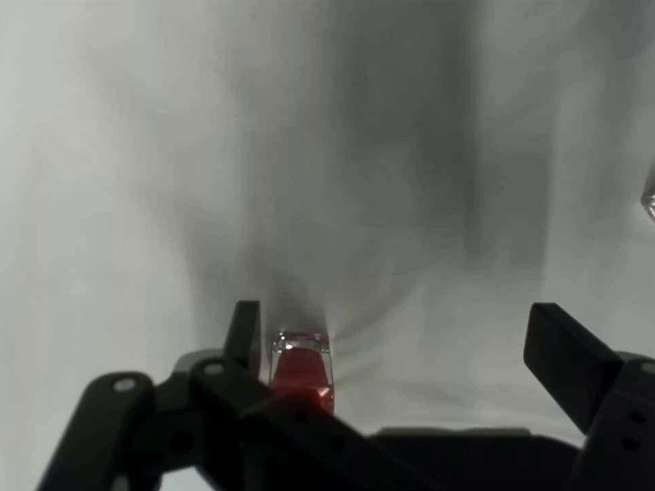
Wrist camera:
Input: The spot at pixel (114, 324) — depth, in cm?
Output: 22.7 centimetres or so.
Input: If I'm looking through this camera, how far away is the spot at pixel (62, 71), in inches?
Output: Maybe 7.5 inches.
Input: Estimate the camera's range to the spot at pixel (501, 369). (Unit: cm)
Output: Looks like 24.1 centimetres.
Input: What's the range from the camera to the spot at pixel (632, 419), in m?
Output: Looks like 0.094 metres.
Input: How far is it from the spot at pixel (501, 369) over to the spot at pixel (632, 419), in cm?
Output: It comes to 15.2 centimetres.
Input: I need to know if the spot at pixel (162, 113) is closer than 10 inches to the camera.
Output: Yes.
